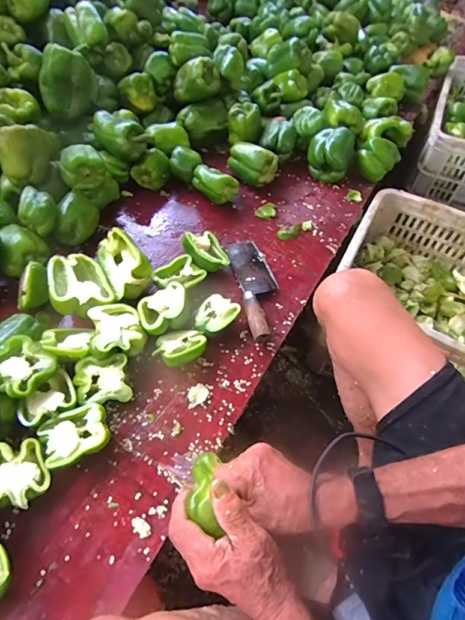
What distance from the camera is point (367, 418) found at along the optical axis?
1.826 feet

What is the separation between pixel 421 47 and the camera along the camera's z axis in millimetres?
1070

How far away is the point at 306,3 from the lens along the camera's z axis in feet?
3.624

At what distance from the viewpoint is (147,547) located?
443 mm

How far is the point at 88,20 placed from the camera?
74.6 cm

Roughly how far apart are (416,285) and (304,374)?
1.083 ft

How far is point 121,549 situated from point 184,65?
0.885 meters

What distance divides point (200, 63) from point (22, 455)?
789 millimetres

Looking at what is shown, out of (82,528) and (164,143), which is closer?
(82,528)

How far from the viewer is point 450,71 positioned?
106.4cm

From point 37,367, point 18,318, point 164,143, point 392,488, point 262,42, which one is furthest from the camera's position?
point 262,42

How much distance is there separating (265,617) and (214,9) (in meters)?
1.449

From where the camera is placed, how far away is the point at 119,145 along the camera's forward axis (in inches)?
28.67

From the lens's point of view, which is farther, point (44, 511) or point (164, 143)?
point (164, 143)

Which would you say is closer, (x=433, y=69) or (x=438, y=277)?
(x=438, y=277)

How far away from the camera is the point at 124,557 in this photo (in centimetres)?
43.4

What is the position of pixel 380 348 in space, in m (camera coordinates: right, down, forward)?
(0.194, 0.050, 0.487)

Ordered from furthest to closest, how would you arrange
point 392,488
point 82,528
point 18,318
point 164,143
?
point 164,143 → point 18,318 → point 82,528 → point 392,488

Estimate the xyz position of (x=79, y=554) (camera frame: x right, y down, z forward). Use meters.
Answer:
(-0.181, 0.289, 0.438)

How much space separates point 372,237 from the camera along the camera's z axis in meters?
0.913

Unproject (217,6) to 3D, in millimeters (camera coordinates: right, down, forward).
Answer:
(-45, -926, 1136)

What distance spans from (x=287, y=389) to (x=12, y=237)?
25.06 inches

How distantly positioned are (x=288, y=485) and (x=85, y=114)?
79.4cm
